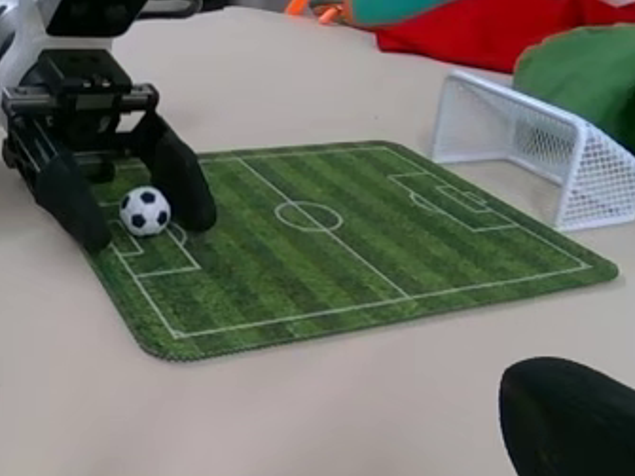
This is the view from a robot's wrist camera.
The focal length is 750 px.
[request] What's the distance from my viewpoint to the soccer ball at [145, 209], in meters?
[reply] 0.338
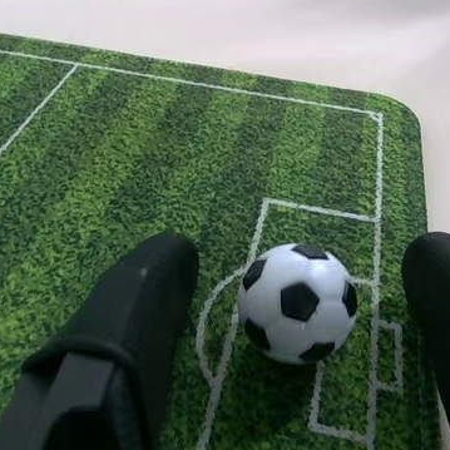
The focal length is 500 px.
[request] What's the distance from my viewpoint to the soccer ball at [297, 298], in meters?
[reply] 0.090
